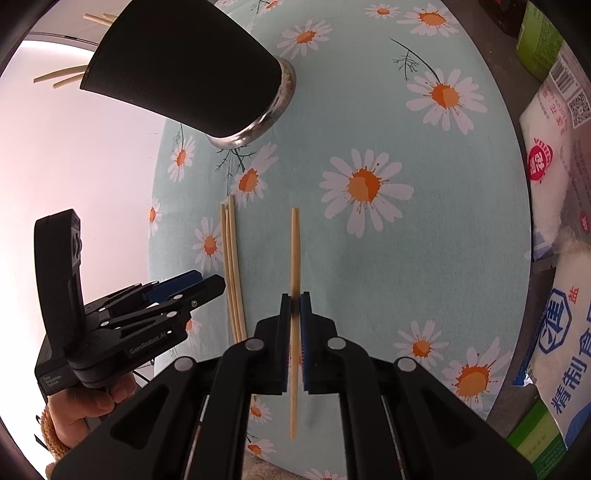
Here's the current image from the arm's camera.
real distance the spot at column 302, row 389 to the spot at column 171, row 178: 284 millimeters
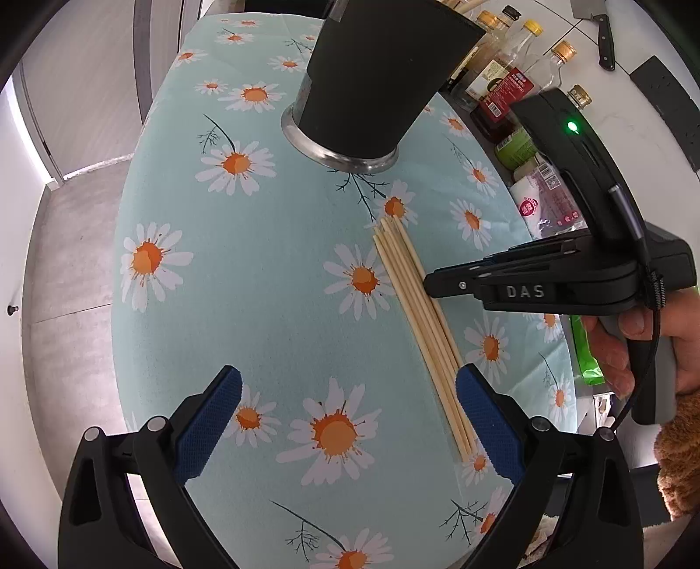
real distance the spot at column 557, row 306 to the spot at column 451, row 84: 486 millimeters
